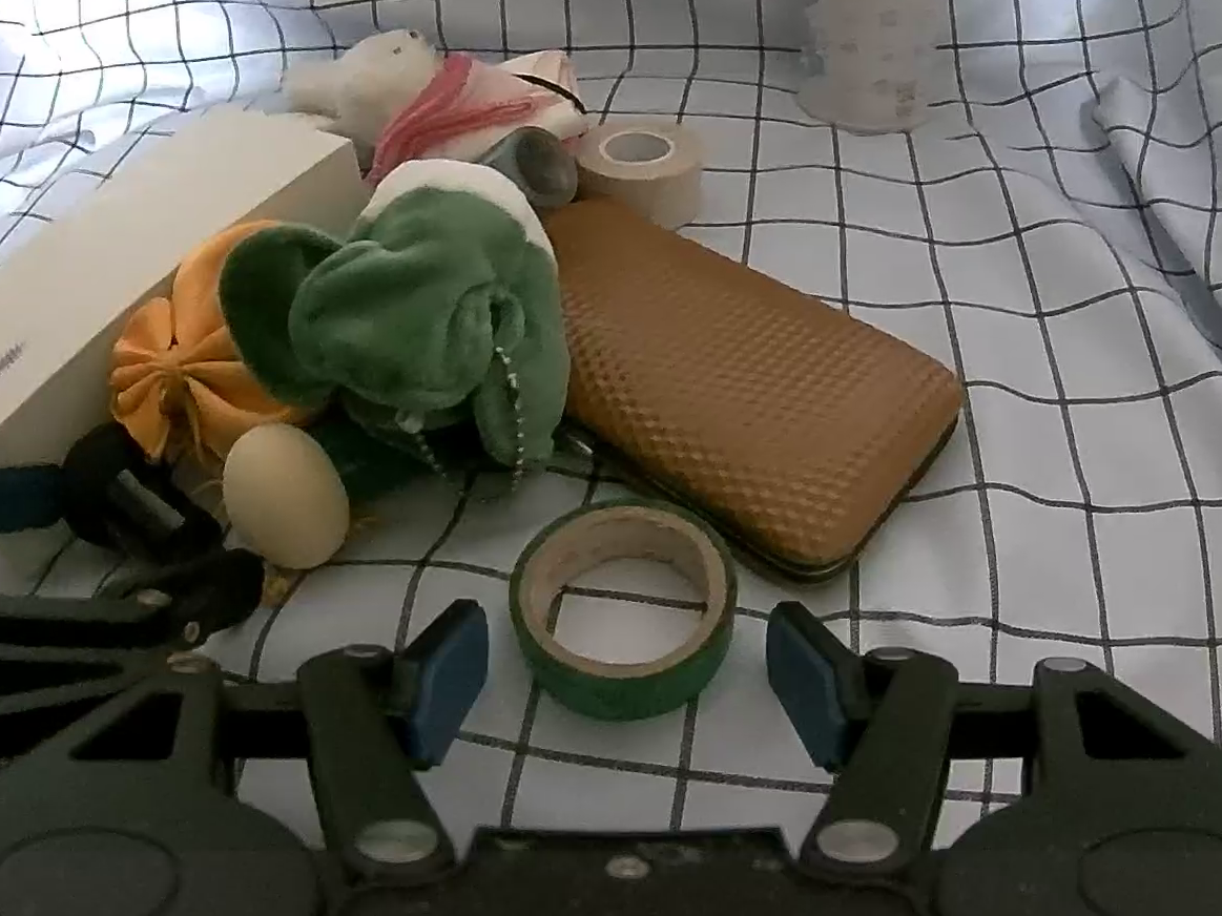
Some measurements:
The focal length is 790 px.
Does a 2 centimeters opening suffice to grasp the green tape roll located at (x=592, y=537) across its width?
no
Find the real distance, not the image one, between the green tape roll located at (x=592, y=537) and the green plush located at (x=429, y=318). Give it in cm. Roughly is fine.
approximately 6 centimeters
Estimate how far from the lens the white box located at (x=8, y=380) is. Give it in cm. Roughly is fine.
approximately 18 centimeters
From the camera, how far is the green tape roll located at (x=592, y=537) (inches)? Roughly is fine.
approximately 7 inches
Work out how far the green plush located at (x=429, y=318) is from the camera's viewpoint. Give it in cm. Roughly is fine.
approximately 16 centimeters
